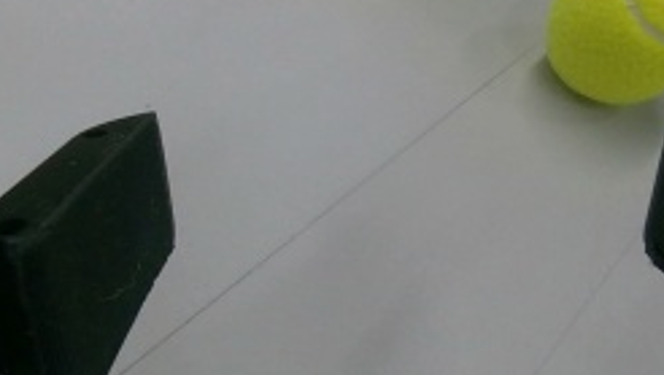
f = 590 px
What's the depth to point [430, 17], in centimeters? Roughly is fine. 30
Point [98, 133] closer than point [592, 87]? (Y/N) Y
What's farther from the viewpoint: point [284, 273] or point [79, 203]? point [284, 273]
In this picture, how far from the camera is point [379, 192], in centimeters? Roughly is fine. 23
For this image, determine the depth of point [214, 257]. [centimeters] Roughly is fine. 20
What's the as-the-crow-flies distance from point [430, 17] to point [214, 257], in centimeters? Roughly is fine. 17
